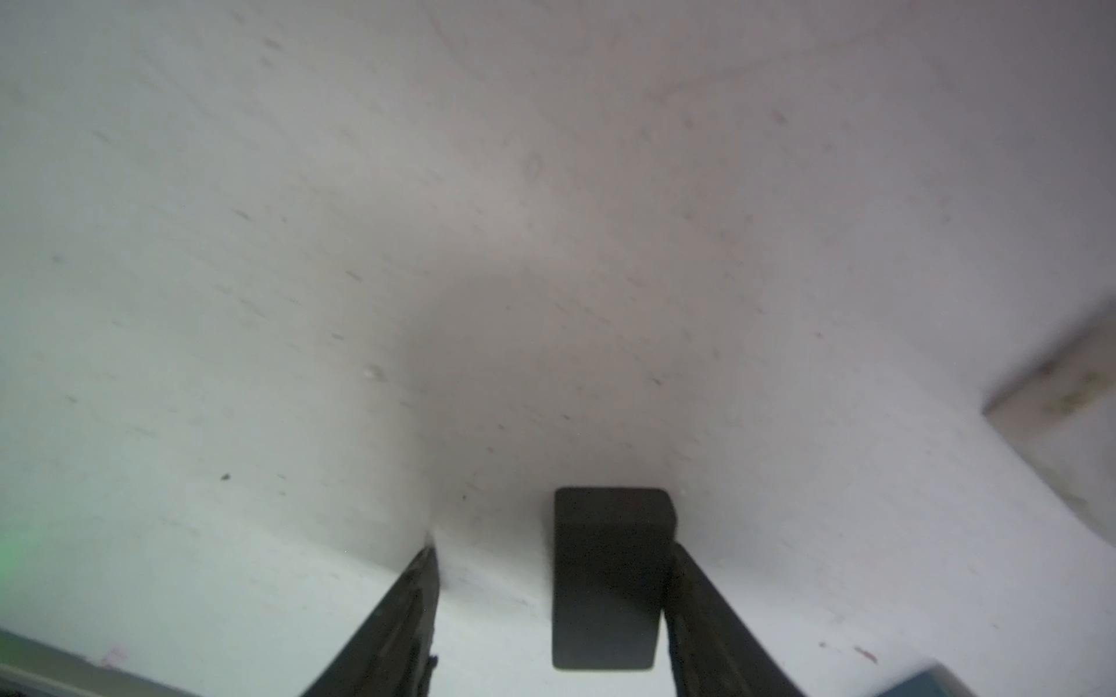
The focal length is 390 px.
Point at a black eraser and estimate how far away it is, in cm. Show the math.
Pixel: (614, 524)
Opposite edges: (554, 577), (667, 579)
Span in pixels = √((667 - 554)² + (579 - 577)²) = 113 px
Actual span ≈ 2.4 cm
Depth = focal length × actual span / span in pixels = 390 × 2.4 / 113 = 8.3 cm
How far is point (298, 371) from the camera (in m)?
0.077
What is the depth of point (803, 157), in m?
0.063
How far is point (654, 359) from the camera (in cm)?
7.6
